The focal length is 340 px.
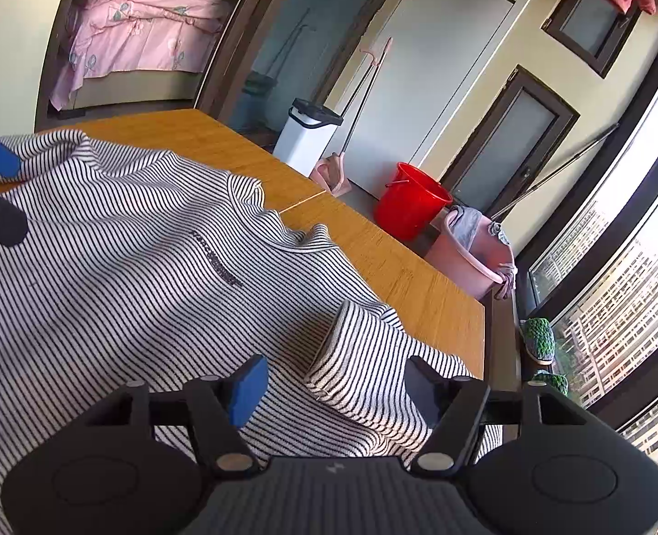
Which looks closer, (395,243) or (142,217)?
(142,217)

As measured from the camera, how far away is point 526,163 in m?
1.589

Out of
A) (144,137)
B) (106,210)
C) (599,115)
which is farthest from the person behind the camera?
(599,115)

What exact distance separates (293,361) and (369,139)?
6.196 ft

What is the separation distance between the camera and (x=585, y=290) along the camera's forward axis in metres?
1.033

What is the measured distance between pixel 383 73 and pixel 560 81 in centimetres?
101.4

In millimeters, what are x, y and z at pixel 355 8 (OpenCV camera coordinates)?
(139, -1474, 1523)

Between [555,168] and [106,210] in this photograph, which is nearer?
[106,210]

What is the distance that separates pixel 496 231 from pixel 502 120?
0.632m

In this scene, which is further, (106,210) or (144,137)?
(144,137)

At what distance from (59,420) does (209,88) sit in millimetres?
1329

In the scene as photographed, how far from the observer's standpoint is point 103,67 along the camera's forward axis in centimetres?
106.0

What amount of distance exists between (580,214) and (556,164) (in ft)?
1.009

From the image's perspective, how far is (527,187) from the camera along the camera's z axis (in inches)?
63.88

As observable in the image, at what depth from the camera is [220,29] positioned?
4.582 ft

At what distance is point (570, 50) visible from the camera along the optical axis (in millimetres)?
1213

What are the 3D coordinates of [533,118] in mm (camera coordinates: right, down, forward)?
(1106, -831, 1490)

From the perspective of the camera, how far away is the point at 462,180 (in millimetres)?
1811

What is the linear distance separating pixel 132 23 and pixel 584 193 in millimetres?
2356

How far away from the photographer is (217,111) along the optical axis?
4.006 ft

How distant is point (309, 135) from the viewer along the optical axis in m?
1.476

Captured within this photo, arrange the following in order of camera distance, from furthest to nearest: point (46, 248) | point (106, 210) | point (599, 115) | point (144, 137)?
point (599, 115)
point (144, 137)
point (106, 210)
point (46, 248)

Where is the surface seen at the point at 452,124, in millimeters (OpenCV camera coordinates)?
(680, -805, 1694)
